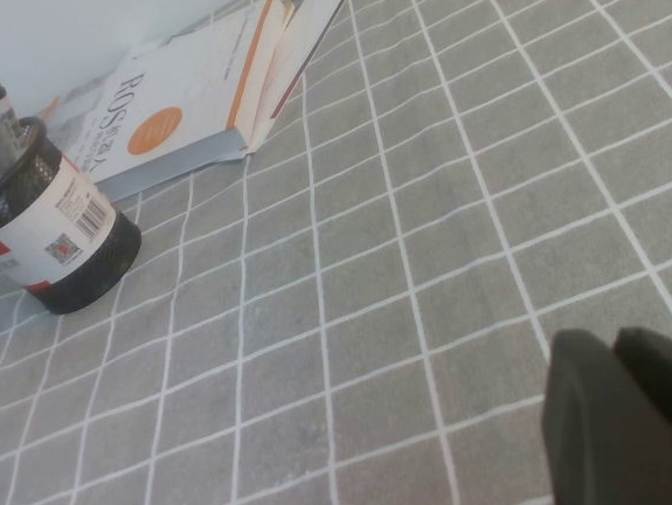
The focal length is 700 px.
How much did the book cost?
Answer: The photo doesn't show what the book cost.
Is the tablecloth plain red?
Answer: No, it isn't.
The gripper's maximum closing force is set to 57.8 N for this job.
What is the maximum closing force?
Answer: 57.8 N
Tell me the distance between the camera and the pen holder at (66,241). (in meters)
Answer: 0.434
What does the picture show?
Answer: A grey surface with a white grid pattern holds a black mesh cup with a white label and some books, with a blurry dark gripper at the lower right.
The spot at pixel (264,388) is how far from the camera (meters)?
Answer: 0.337
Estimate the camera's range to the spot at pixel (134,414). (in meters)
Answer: 0.371
